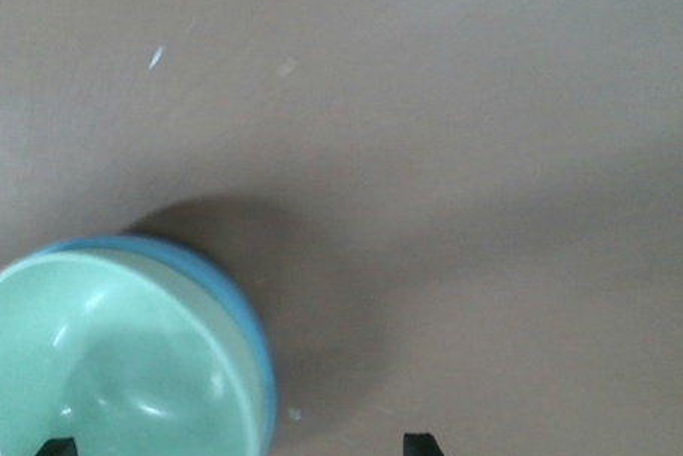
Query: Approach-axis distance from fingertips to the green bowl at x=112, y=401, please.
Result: About 0.104 m along the axis.
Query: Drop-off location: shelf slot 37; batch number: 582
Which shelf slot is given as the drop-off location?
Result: Shelf slot 37
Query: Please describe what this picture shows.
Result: A light green bowl nested inside a blue one rests on a plain greyish-brown surface, with two dark gripper tips visible at the bottom edge.
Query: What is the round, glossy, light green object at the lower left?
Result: A bowl
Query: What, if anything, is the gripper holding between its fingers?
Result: Nothing
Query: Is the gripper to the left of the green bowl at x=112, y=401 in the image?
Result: No.
